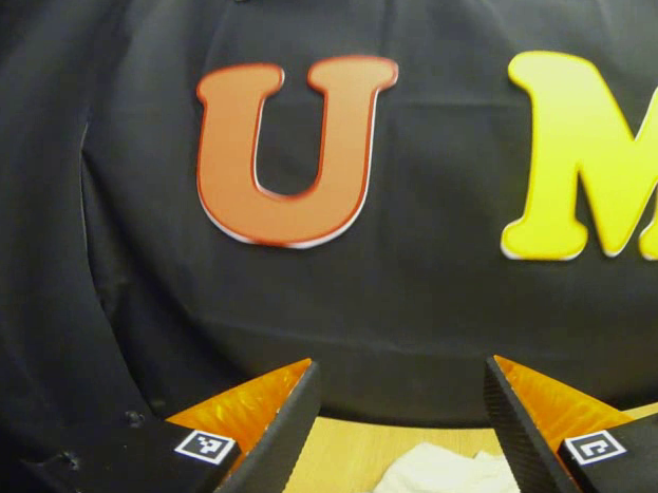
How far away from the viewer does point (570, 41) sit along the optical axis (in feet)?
0.917

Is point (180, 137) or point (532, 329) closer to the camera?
point (532, 329)

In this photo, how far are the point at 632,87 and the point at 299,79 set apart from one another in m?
0.469

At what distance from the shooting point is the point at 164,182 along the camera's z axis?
0.490 m

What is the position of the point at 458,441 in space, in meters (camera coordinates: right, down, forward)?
(0.179, 0.361, 0.427)

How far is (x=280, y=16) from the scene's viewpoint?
409 millimetres

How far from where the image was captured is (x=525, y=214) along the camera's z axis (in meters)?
0.354

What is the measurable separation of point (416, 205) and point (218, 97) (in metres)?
0.352

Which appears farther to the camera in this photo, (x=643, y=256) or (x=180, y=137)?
(x=180, y=137)

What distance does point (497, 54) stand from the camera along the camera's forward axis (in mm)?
321

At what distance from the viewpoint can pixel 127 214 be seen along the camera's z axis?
1.662 feet

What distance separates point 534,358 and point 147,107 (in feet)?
2.448

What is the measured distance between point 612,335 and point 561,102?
38.7 centimetres

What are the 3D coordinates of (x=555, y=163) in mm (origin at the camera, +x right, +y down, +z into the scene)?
(266, -113, 326)

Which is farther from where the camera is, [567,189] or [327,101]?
[327,101]

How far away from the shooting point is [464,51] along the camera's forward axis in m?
0.337

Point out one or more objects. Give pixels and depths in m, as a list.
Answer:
- black cloth wall (415, 302): 0.422 m

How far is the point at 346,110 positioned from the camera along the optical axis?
1.320 feet
